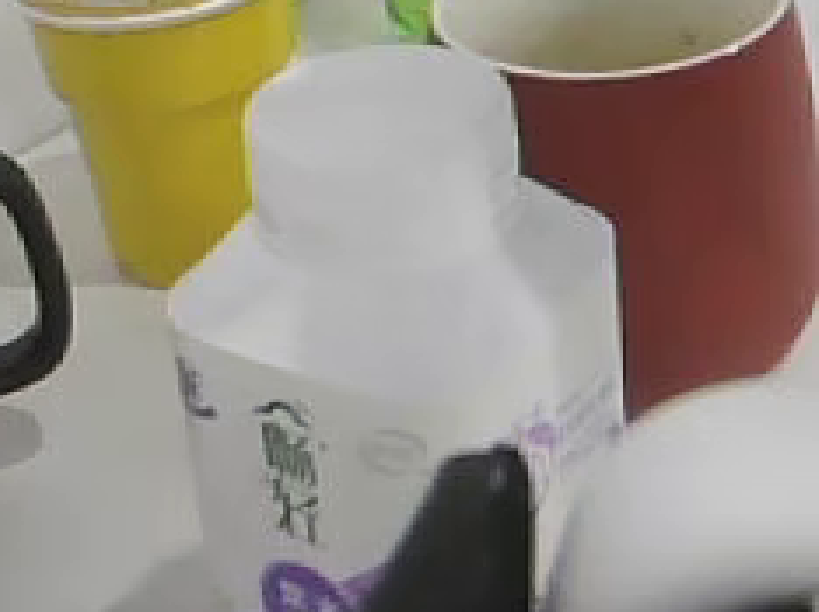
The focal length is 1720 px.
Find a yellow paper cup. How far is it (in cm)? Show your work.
Pixel: (155, 68)
Edges: (76, 116), (297, 27)
Span in pixels = sqrt((297 - 76)**2 + (116 - 27)**2) = 238 px
Real span ~ 5.7 cm
Depth = focal length * real span / span in pixels = 1720 * 5.7 / 238 = 41.2 cm
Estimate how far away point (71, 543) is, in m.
0.347
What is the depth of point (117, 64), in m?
0.401
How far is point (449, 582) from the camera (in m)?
0.096
